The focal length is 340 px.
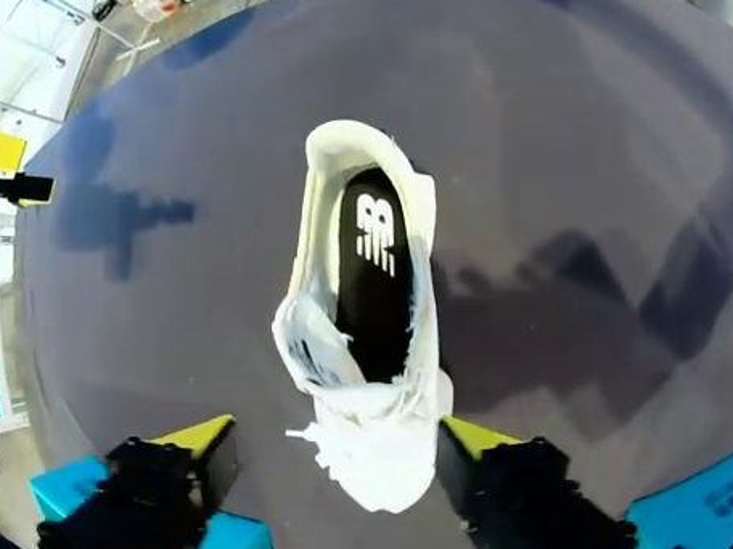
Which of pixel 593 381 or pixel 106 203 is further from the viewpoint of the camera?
pixel 106 203

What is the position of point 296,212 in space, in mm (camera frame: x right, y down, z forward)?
(-63, -57, 303)

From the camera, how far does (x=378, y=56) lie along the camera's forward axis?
0.295 metres

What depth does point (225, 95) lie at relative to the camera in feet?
1.087

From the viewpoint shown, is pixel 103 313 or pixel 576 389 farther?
pixel 103 313

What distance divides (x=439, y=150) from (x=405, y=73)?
0.091 m

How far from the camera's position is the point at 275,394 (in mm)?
297

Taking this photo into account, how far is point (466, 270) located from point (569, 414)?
16.0 centimetres

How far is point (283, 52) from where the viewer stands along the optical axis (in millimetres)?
319

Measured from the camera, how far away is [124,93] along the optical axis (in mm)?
381

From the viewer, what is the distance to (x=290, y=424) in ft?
0.960

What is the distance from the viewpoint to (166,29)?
1.400 meters

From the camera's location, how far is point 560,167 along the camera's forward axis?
0.255m

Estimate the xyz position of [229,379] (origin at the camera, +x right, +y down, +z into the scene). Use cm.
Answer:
(-13.7, 10.5, 30.9)

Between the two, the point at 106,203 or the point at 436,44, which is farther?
the point at 106,203

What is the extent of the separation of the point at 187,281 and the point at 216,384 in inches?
4.46

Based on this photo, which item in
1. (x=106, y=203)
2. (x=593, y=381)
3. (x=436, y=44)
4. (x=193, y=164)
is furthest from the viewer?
(x=106, y=203)

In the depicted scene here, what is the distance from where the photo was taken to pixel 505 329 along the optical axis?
259 millimetres

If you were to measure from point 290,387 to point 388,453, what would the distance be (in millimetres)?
120

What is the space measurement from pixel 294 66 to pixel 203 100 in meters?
0.122

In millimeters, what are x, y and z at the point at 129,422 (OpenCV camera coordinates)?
(-314, 197, 341)

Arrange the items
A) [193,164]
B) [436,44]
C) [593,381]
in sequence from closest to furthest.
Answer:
[593,381] < [436,44] < [193,164]
